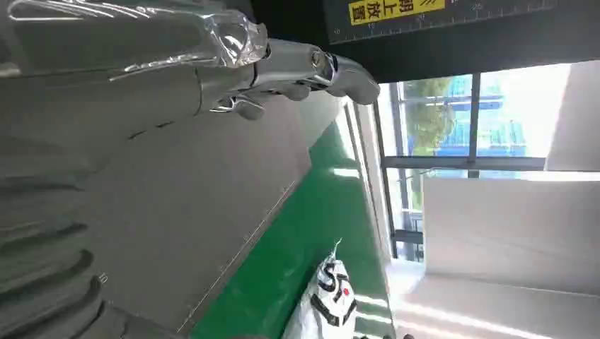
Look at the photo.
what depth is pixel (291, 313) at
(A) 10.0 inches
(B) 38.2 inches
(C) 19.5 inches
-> C
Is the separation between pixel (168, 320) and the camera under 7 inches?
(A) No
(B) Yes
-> A
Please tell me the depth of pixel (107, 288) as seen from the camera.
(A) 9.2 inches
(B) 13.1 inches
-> A
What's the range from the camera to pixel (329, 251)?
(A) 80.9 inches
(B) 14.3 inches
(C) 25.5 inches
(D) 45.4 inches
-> C
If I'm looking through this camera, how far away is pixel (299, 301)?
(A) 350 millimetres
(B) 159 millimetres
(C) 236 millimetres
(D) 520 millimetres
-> D
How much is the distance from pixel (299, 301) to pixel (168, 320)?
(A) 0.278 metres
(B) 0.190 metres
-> A
